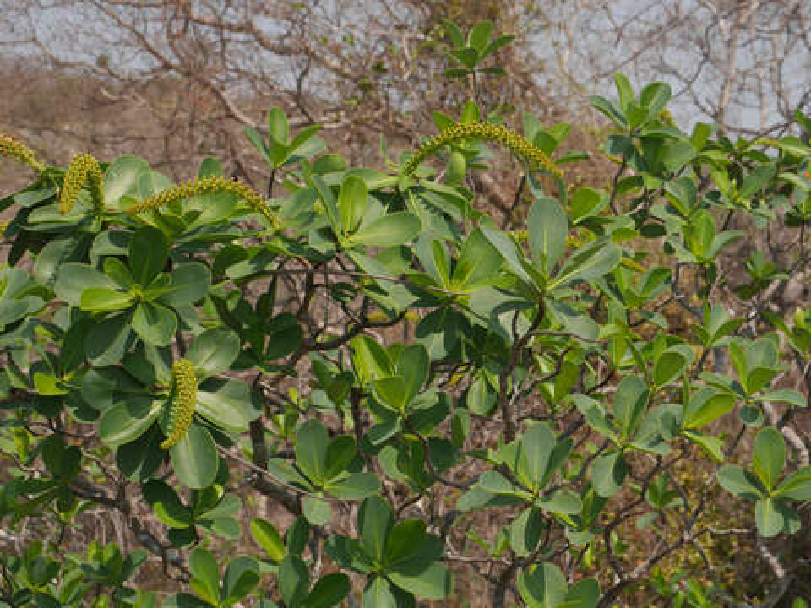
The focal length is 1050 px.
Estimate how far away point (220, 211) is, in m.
0.958
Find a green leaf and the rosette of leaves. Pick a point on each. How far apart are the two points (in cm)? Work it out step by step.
Green leaf: pixel (546, 232), depth ~ 91.6 cm
Rosette of leaves: pixel (152, 402), depth ~ 91.7 cm
Gap in the image plane ~ 37.5 cm
Depth gap = 91.7 - 91.6 = 0.1 cm
Total distance = sqrt(gap in the image plane**2 + depth gap**2) = sqrt(37.5**2 + 0.1**2) = 37.5 cm
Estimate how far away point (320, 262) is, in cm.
99.2
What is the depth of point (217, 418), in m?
0.929
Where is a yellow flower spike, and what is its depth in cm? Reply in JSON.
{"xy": [484, 134], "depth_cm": 97.5}
